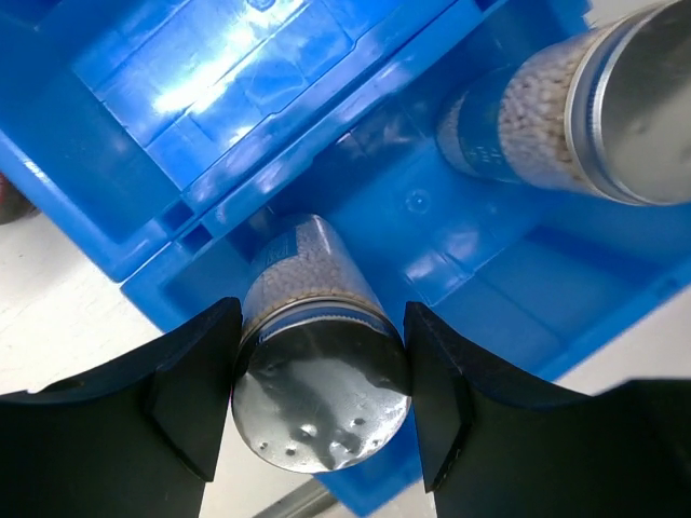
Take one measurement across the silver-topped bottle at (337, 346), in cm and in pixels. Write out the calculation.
Real size ≈ 4.7 cm
Endpoints: (242, 335), (405, 355)
Size in pixels = √((405 - 242)² + (355 - 335)²) = 164 px
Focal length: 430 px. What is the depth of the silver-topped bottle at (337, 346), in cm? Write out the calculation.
Distance from the camera = focal length · real size / size in pixels = 430 · 4.7 / 164 = 12.3 cm
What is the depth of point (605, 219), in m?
0.235
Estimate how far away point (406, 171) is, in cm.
26.7
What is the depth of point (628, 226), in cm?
21.8
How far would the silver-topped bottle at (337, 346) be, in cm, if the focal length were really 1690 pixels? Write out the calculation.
Distance from the camera = focal length · real size / size in pixels = 1690 · 4.7 / 164 = 48.4 cm
